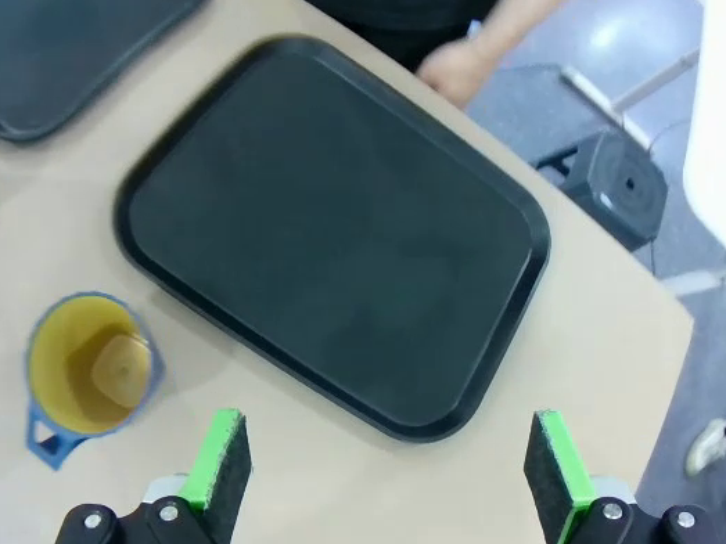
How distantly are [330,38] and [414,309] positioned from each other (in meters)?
0.279

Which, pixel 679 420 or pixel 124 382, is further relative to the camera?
pixel 679 420

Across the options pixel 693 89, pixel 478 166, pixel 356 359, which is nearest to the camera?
pixel 356 359

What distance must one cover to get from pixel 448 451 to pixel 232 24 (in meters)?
0.443

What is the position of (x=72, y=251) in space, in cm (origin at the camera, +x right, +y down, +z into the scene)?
(-23.3, -1.9, 35.5)

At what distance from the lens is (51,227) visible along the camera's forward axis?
35.3cm

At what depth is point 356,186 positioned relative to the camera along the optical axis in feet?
1.407

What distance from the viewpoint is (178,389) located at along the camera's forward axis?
1.159 feet

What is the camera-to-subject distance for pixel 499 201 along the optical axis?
0.467 metres

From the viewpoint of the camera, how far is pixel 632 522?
3.28 inches

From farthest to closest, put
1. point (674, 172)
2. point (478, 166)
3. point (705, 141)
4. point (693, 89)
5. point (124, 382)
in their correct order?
point (693, 89), point (674, 172), point (705, 141), point (478, 166), point (124, 382)

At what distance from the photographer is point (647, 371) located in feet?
1.574

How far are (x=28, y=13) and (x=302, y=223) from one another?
37.2 centimetres

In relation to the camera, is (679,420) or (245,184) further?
(679,420)

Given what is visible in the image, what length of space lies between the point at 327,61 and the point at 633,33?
222.1cm

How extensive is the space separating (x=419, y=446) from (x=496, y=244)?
0.197 meters

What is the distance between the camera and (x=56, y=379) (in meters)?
0.264

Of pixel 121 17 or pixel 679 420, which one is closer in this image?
pixel 121 17

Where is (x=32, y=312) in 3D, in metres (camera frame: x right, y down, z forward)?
(-0.263, 0.029, 0.336)

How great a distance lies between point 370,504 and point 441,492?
63 mm

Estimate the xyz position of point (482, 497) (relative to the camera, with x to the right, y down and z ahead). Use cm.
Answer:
(10.3, 19.8, 39.9)

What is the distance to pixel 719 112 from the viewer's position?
661 mm

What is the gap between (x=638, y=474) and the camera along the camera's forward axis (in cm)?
44.8
